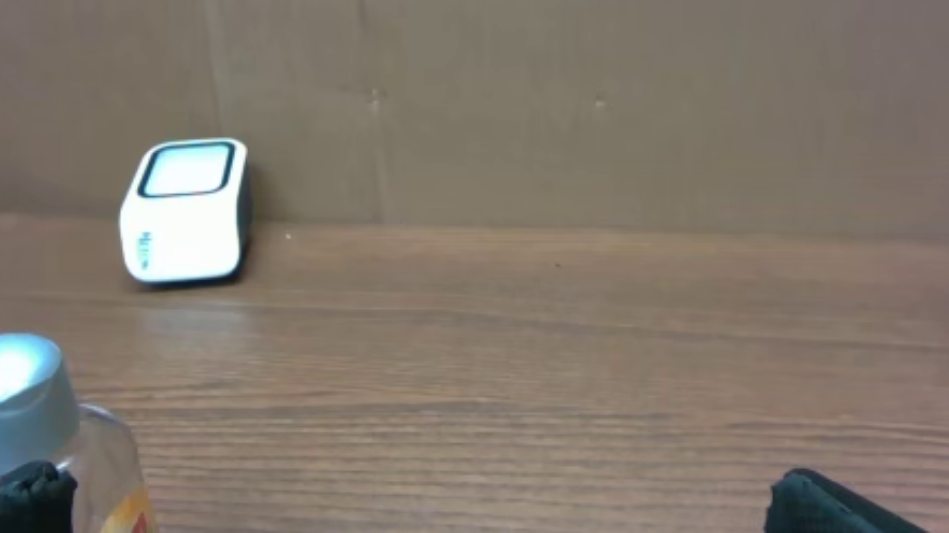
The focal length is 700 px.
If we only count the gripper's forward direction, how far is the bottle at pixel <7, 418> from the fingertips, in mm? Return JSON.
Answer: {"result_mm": 62}
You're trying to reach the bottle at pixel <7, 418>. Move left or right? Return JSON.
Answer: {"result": "left"}
